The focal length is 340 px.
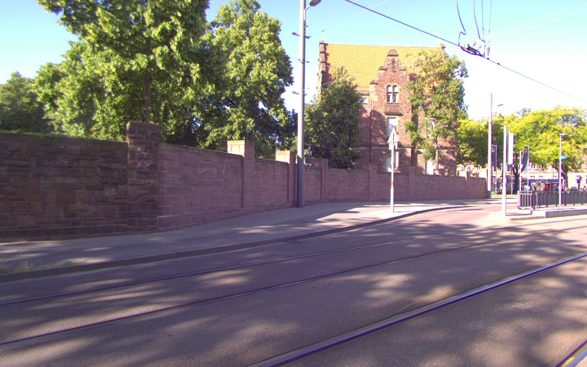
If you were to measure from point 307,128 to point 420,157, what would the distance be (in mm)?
23208

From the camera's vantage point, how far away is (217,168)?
459 inches

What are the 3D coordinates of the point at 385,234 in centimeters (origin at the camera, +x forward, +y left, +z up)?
(984, -265, -141)

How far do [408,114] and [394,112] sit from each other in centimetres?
176

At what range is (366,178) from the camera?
79.2ft

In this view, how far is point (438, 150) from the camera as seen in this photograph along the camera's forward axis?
127 ft

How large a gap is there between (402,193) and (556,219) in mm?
12804

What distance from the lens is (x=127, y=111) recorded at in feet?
63.7

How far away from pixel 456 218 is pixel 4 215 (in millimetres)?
14555

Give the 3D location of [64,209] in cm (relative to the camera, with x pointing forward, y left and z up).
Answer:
(825, 538, -59)

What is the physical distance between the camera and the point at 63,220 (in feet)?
27.2

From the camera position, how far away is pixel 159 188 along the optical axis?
30.6ft

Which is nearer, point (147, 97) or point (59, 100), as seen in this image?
point (59, 100)

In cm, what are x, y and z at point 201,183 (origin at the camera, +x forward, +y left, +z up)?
(1090, 288, 0)

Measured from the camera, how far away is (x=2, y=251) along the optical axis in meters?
6.61

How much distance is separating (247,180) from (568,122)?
51796mm

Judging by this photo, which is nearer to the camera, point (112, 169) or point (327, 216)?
point (112, 169)

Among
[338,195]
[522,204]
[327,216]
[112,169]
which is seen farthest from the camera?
[338,195]

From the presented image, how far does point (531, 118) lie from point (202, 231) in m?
53.9

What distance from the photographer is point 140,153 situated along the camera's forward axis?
896 centimetres

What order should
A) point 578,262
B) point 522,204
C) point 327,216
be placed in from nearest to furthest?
point 578,262, point 327,216, point 522,204

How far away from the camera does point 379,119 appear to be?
1696 inches

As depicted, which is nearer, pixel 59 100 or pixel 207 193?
pixel 207 193
